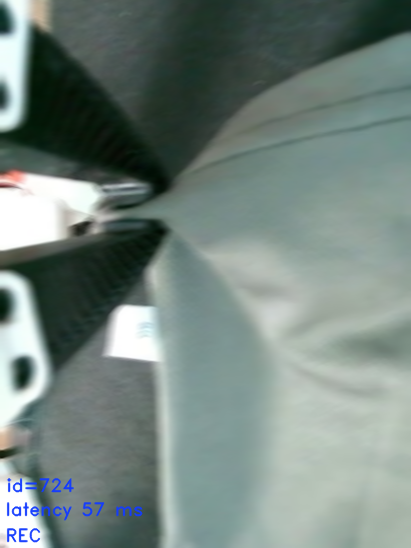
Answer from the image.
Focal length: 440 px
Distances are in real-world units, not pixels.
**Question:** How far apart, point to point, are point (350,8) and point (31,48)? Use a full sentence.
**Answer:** A straight line from point (350,8) to point (31,48) would be 9.5 cm long.

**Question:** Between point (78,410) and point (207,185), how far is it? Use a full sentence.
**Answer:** Measured point to point, point (207,185) and point (78,410) are 15.3 cm apart.

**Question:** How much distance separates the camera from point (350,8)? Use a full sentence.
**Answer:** In this image, the depth of point (350,8) is roughly 12.5 cm.

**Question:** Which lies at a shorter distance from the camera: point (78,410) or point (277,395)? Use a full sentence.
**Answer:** Point (78,410) and point (277,395) differ in depth, and the closer of them is point (277,395).

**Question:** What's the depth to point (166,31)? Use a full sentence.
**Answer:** The estimated depth of point (166,31) from the camera is 16.8 cm.

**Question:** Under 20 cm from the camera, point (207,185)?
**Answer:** Yes

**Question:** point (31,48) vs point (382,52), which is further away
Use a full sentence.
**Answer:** Comparing how far point (31,48) and point (382,52) are from the camera, the farther is point (382,52).

